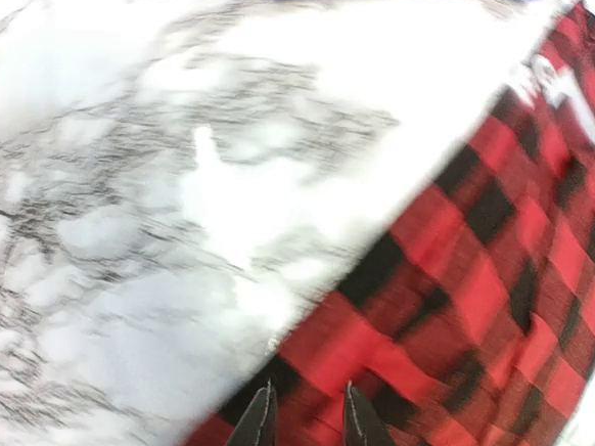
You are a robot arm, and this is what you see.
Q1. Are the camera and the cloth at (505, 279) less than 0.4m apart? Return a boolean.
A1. True

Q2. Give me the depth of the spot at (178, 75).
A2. 0.149m.

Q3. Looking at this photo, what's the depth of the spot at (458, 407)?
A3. 0.163m.

